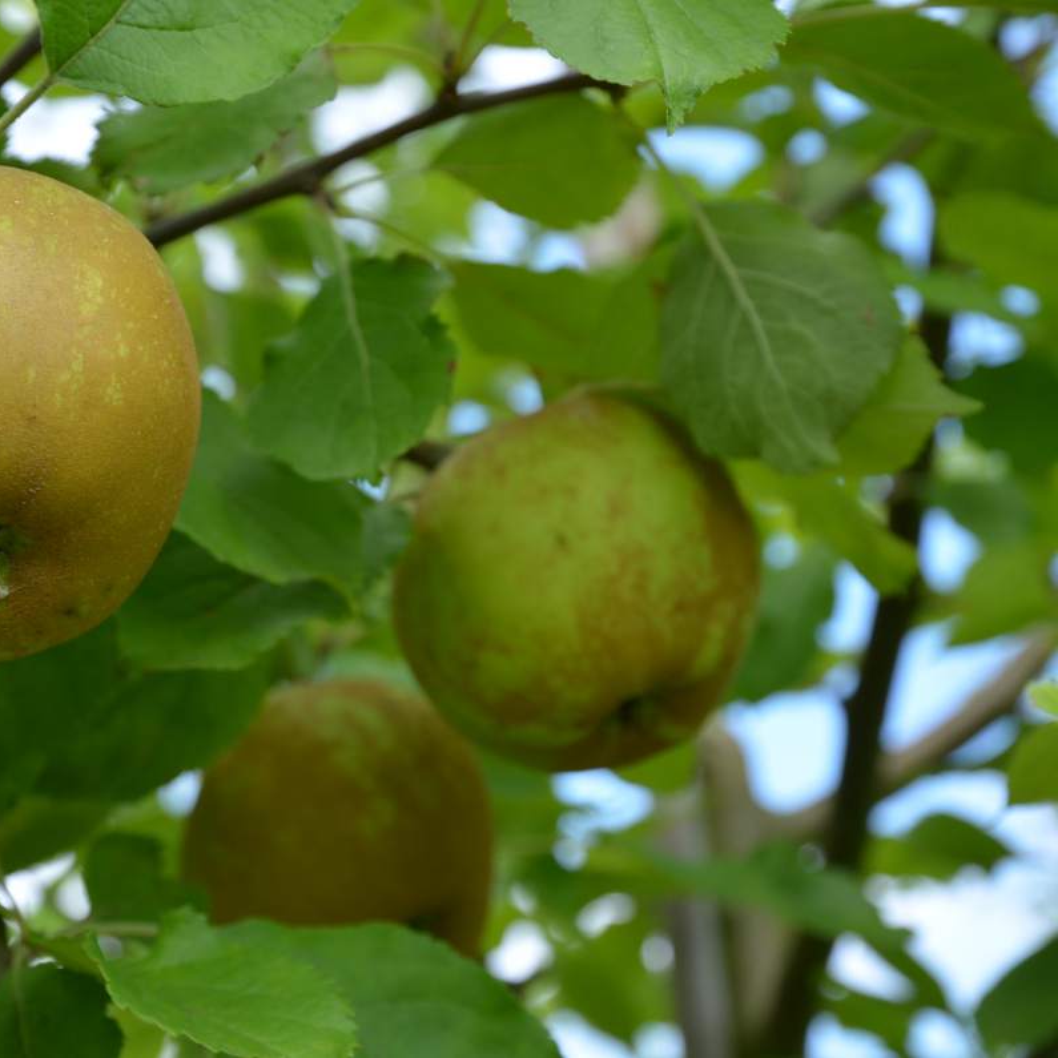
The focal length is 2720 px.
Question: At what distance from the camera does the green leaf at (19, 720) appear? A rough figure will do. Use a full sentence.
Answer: The green leaf at (19, 720) lies at roughly 50 cm from the camera.

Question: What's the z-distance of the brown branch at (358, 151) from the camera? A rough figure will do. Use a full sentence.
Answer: Along the camera's viewing axis, the brown branch at (358, 151) is 52 cm out.

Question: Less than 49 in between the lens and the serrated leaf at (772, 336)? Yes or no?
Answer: Yes.

